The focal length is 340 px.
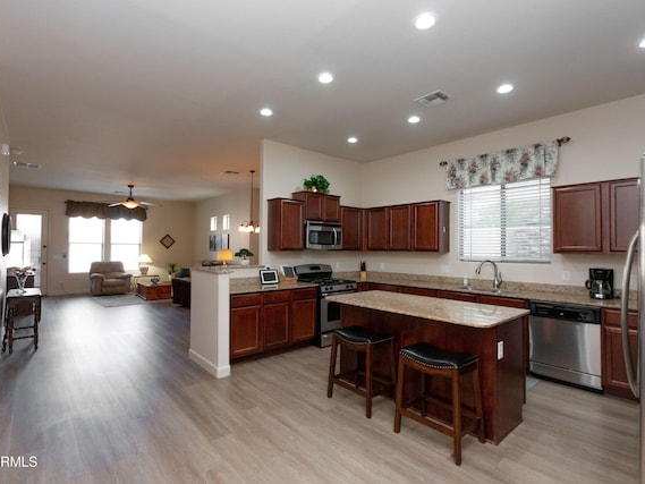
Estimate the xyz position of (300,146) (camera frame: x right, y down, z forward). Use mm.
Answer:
(-338, -1483, 5328)

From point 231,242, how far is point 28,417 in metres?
7.40

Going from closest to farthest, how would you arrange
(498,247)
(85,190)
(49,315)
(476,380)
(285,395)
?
1. (476,380)
2. (285,395)
3. (498,247)
4. (49,315)
5. (85,190)

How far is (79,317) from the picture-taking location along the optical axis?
21.4ft

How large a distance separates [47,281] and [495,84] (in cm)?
1128

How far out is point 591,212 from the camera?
3.58 m

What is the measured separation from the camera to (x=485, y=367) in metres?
2.47

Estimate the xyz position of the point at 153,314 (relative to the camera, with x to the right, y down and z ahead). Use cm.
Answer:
(-345, 148, 694)

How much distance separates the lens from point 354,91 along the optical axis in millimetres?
3455

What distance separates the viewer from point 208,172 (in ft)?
24.0

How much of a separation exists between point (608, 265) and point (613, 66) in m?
2.00

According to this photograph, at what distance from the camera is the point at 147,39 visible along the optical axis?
2.58m

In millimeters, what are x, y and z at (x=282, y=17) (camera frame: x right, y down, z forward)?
(-275, -1547, 2356)

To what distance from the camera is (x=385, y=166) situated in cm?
598

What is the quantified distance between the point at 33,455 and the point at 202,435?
1085 millimetres

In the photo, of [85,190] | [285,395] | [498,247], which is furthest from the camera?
[85,190]

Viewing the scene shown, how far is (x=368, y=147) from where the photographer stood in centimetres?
538

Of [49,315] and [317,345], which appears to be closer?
[317,345]

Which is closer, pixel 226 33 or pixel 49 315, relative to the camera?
pixel 226 33

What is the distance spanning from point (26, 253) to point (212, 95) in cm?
872

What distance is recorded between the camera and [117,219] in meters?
10.3

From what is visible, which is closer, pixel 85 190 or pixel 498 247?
pixel 498 247

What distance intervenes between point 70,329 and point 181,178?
3.85 m
